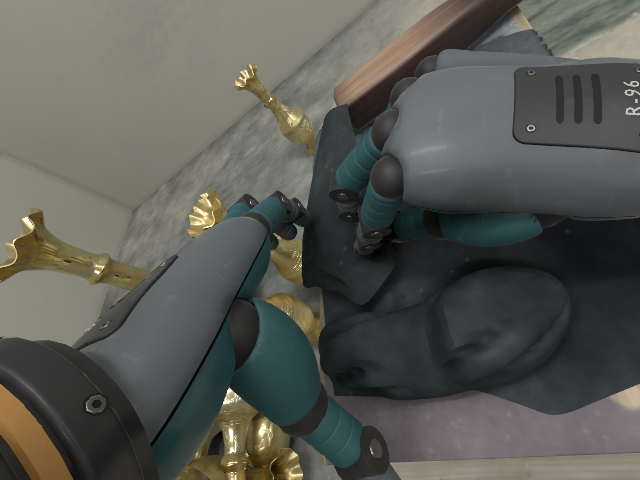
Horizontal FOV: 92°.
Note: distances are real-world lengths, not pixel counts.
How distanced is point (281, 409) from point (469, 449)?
0.11m

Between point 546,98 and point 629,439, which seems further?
point 629,439

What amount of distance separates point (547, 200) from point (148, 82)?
1.41 meters

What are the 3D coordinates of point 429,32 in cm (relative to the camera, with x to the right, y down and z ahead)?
(8.7, -16.5, 24.4)

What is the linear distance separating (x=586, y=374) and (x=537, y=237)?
0.226 feet

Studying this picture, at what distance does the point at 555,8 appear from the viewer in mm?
570

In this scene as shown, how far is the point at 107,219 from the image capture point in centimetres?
162.5

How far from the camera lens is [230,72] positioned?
1154 mm

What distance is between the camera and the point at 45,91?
115.9cm

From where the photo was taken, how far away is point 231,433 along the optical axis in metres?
0.48

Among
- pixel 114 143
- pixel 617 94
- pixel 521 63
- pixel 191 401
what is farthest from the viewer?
pixel 114 143

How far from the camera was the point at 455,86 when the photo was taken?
0.374ft

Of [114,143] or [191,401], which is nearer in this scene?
[191,401]

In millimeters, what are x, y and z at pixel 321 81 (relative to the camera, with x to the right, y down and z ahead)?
(5, -523, 1012)

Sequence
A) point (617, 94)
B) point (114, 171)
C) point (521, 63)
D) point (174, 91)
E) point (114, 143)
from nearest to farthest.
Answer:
point (617, 94), point (521, 63), point (174, 91), point (114, 143), point (114, 171)

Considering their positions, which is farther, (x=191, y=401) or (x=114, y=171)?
(x=114, y=171)

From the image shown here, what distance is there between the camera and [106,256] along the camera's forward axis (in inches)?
22.55

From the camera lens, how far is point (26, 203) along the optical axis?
136.7cm

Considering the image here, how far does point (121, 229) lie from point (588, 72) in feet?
6.39

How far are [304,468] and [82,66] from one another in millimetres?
1422

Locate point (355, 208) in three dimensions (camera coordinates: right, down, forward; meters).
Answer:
(0.022, -0.019, 0.187)

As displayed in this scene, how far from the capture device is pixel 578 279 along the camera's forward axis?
0.495 ft

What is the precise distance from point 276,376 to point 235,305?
0.085 ft
